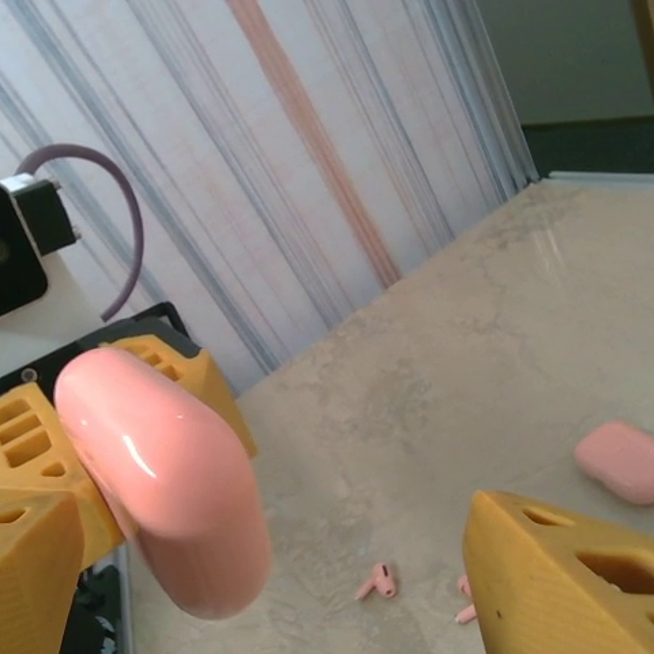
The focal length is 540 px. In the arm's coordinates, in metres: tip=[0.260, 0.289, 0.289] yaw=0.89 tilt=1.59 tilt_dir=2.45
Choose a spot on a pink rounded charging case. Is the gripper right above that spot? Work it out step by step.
Pink rounded charging case: pixel (168, 463)
Spot straight below the gripper: (273, 517)
Offset right in the picture: about -0.009 m
Offset up in the picture: about -0.002 m
Picture right, in the arm's axes = (cos(yaw), sin(yaw)) = (cos(0.89), sin(0.89)) = (0.629, 0.777)
Picture up, in the arm's axes = (-sin(yaw), cos(yaw)) = (-0.777, 0.629)
Move = offset right * picture right + offset up * picture up = -0.009 * (0.629, 0.777) + (-0.002) * (-0.777, 0.629) = (-0.004, -0.008) m
Goal = tip + move = (0.260, 0.289) + (-0.004, -0.008) = (0.256, 0.281) m
Length of the move = sqrt((-0.004)^2 + (-0.008)^2) = 0.009 m
Lined up (within 0.02 m)? 0.009 < 0.02, so yes
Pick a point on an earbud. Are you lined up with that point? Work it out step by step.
Earbud: pixel (383, 582)
Spot straight below the gripper: (273, 517)
Offset right in the picture: about -0.058 m (measured in the arm's xy plane; from this camera angle, the point appears right of the landing spot)
Offset up in the picture: about 0.191 m (measured in the arm's xy plane; from this camera angle, the point appears below the landing spot)
Picture right, in the arm's axes = (cos(yaw), sin(yaw)) = (cos(0.89), sin(0.89)) = (0.629, 0.777)
Picture up, in the arm's axes = (-sin(yaw), cos(yaw)) = (-0.777, 0.629)
Move = offset right * picture right + offset up * picture up = -0.058 * (0.629, 0.777) + 0.191 * (-0.777, 0.629) = (-0.185, 0.075) m
Goal = tip + move = (0.260, 0.289) + (-0.185, 0.075) = (0.075, 0.364) m
Length of the move = sqrt((-0.185)^2 + 0.075^2) = 0.200 m
Lined up (within 0.02 m)? 0.200 >= 0.02, so no
